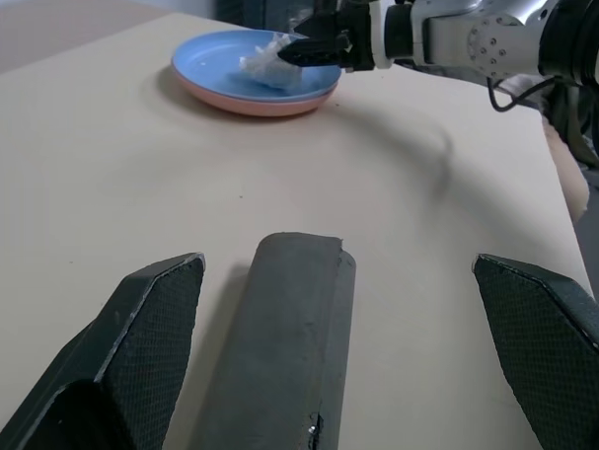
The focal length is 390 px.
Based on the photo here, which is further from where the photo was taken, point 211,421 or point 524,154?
point 524,154

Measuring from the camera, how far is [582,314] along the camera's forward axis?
65 millimetres

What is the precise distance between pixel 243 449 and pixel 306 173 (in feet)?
0.798

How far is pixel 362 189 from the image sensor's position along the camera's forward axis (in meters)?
0.336

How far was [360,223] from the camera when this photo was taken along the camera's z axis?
0.301 metres

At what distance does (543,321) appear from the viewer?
2.84 inches

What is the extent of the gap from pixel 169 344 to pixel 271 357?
0.099 metres

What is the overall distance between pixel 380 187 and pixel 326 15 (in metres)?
0.193

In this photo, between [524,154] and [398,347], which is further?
[524,154]

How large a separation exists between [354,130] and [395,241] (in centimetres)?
16.9

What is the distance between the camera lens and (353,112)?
1.474ft

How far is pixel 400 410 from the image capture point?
0.628 feet

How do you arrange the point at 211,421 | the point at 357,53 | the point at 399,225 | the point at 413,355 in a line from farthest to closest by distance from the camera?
1. the point at 357,53
2. the point at 399,225
3. the point at 413,355
4. the point at 211,421

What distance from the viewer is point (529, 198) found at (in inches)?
14.17

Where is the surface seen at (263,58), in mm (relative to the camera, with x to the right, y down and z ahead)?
(-39, -184, 433)

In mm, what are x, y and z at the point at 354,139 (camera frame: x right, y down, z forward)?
(57, -87, 400)

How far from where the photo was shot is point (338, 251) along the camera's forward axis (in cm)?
22.5

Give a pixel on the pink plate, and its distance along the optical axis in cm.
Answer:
(252, 105), 38.4 cm
